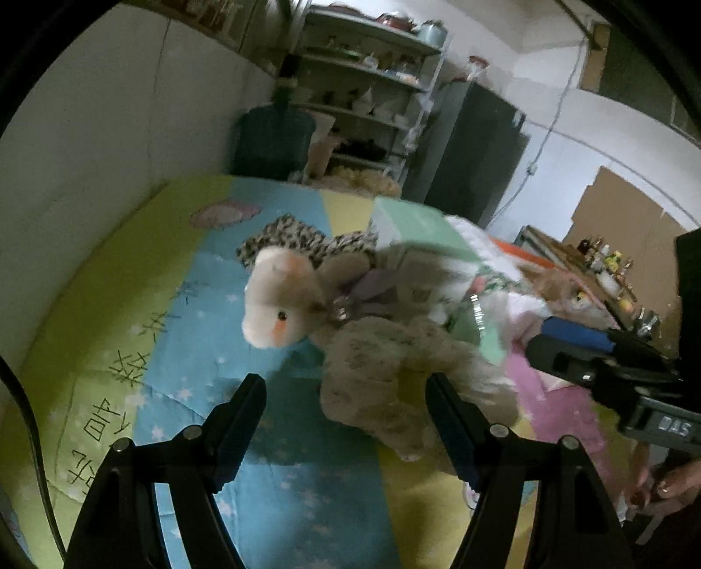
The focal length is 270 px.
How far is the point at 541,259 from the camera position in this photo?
0.37 meters

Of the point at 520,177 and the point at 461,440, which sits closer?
the point at 461,440

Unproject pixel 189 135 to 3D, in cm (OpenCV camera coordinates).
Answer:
(-29.4, -31.6, 36.1)

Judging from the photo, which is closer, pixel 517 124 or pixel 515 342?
pixel 515 342

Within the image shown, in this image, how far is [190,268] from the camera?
0.19 m

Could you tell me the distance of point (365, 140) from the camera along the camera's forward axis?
6.112 ft

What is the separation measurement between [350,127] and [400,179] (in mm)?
637

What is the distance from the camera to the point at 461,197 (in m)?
1.88

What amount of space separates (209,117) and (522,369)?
0.70 meters

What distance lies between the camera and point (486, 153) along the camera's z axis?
1.59m

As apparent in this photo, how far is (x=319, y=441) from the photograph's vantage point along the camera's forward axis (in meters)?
0.12

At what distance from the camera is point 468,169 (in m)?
1.70

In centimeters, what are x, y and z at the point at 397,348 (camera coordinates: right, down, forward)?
(2.4, 2.0, 12.7)

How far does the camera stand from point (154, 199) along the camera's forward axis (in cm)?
26.5

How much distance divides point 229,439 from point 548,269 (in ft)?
1.42

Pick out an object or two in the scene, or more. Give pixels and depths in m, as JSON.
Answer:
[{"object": "quilted counter", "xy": [132, 307], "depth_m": 0.146}, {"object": "plush rabbit", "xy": [328, 307], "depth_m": 0.146}]

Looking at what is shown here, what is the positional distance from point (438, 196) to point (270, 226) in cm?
195.4

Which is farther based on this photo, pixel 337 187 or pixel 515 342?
pixel 337 187
